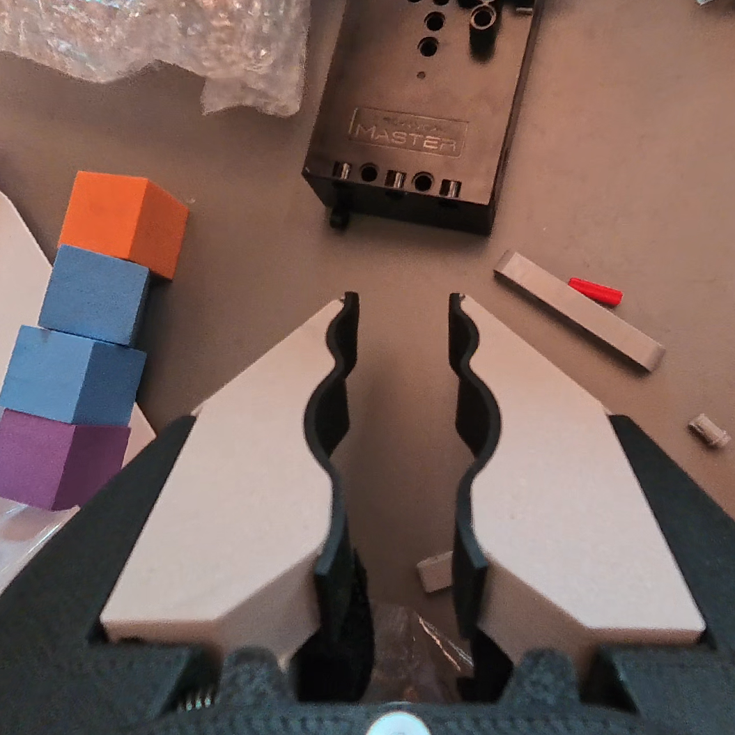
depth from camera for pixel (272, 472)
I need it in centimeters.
8.4
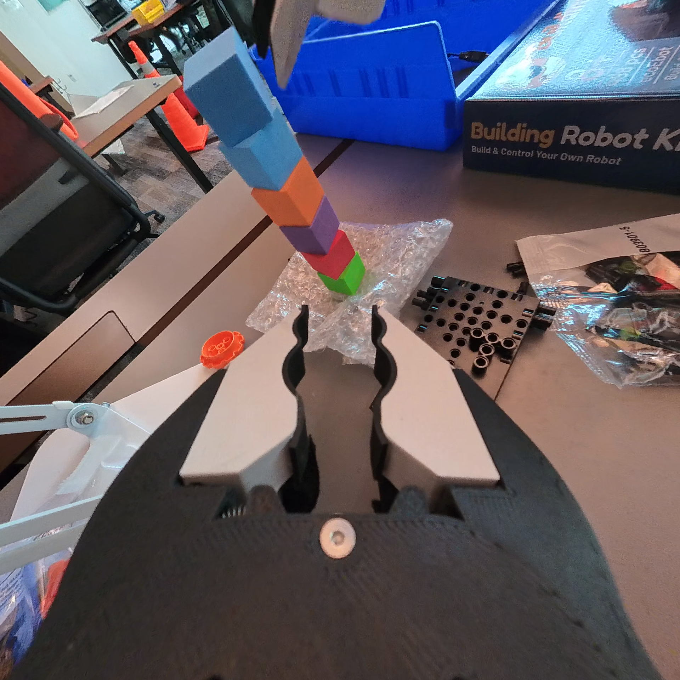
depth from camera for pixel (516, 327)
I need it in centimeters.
16.2
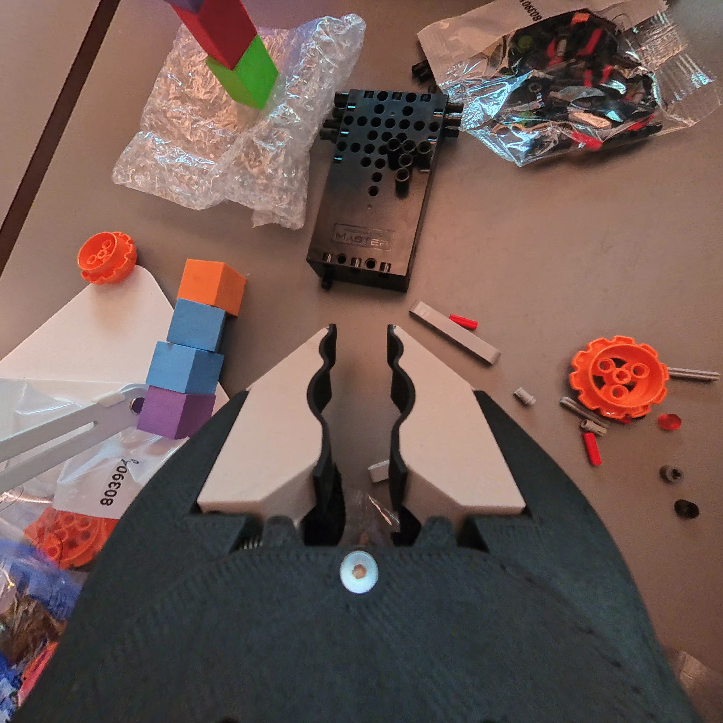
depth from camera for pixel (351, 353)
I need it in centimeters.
18.2
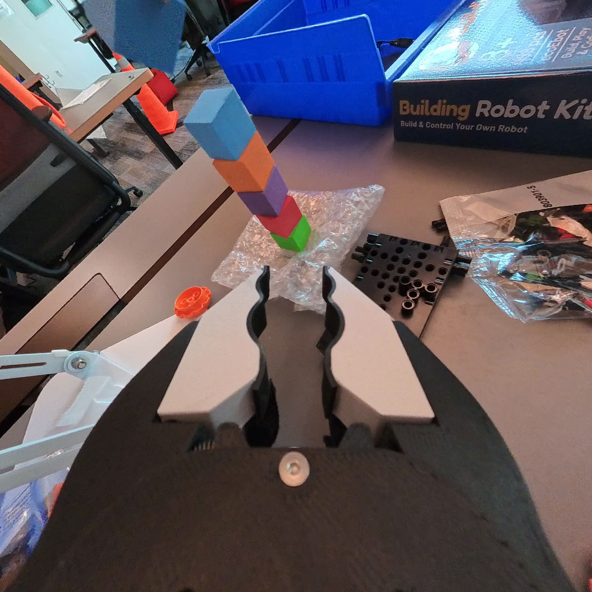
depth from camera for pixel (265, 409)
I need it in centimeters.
17.7
